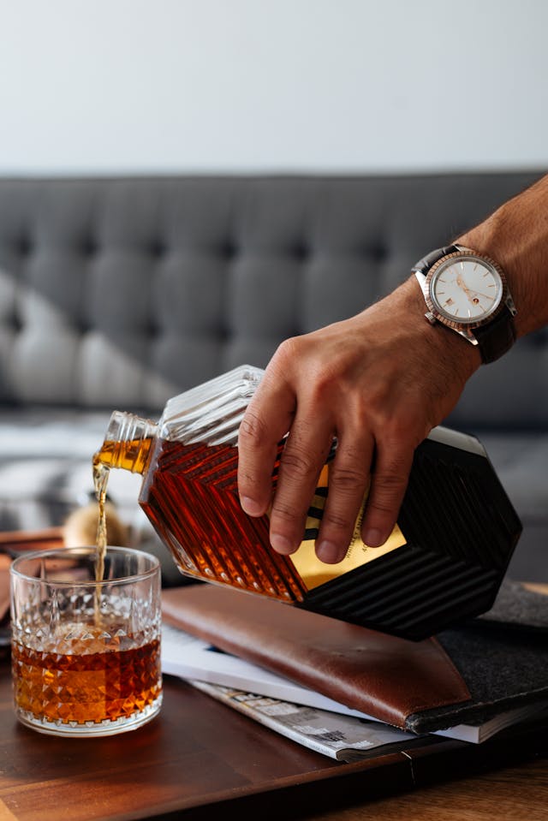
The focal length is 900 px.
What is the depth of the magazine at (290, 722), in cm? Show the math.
Opposite edges: (194, 686), (419, 739)
Physical span ≈ 14.6 cm
Span in pixels = √((419 - 194)² + (739 - 686)²) = 231 px
Depth = focal length · physical span / span in pixels = 900 · 14.6 / 231 = 56.9 cm
